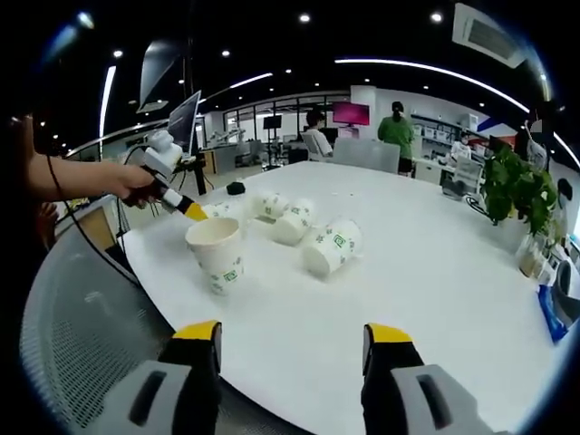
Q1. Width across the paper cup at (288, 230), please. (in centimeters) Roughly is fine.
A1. 5 cm

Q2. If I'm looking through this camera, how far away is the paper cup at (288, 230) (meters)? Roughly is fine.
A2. 0.34 m

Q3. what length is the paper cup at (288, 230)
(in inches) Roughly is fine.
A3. 4 in

